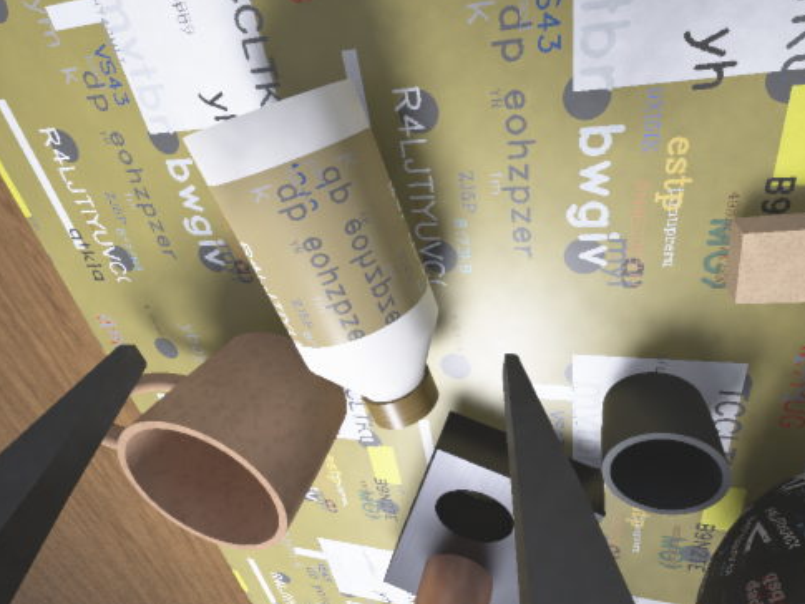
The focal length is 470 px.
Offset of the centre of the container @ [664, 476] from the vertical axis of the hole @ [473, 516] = 99 mm
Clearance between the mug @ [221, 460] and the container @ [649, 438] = 126 mm
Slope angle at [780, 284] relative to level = 0 degrees
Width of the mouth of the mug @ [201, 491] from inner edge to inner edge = 75 mm
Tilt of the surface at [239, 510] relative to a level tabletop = 89 degrees
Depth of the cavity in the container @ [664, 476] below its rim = 31 mm
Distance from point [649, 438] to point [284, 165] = 152 mm
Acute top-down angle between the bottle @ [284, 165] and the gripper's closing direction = 70 degrees
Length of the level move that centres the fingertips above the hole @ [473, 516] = 143 mm
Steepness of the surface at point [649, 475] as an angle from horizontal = 88 degrees
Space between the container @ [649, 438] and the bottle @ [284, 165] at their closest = 68 mm
